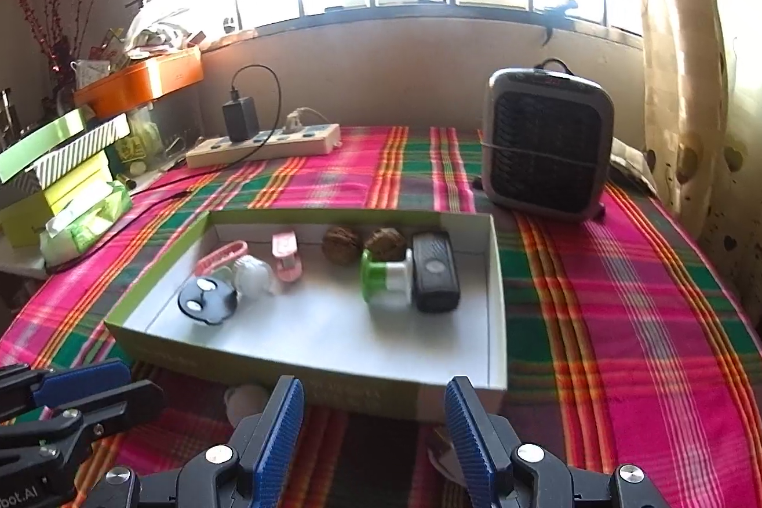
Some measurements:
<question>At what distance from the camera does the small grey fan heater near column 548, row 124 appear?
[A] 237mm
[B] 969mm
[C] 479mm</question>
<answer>A</answer>
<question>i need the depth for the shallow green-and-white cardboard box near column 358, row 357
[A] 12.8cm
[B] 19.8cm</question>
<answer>B</answer>
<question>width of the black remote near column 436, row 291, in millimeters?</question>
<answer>26mm</answer>
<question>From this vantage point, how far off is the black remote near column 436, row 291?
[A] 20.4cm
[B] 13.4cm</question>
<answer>A</answer>
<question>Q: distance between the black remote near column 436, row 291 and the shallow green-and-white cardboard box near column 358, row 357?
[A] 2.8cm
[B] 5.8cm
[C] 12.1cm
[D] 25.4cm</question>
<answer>B</answer>
